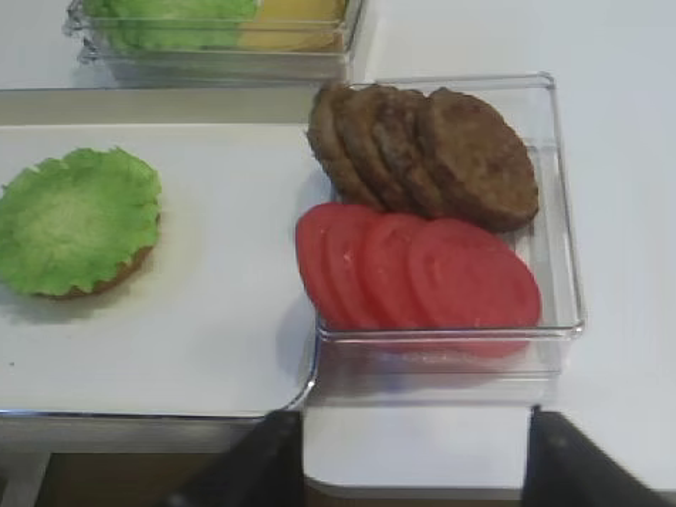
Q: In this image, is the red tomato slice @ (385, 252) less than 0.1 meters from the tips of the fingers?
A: No
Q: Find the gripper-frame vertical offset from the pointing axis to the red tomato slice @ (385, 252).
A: Down 0.033 meters
